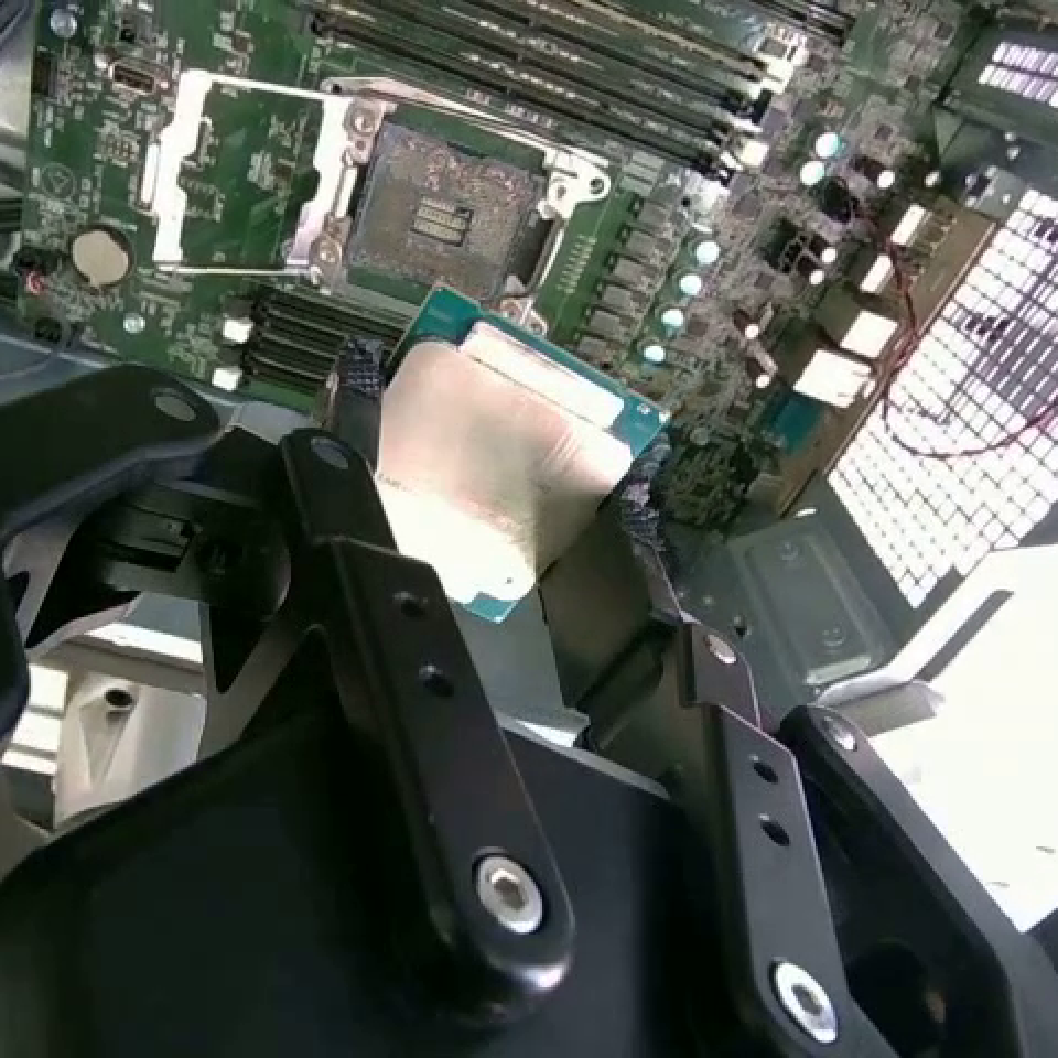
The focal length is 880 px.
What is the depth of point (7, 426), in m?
0.09
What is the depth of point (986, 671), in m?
0.25
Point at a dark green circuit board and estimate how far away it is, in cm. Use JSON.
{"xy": [671, 93], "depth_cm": 28.1}
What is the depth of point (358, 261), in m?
0.32
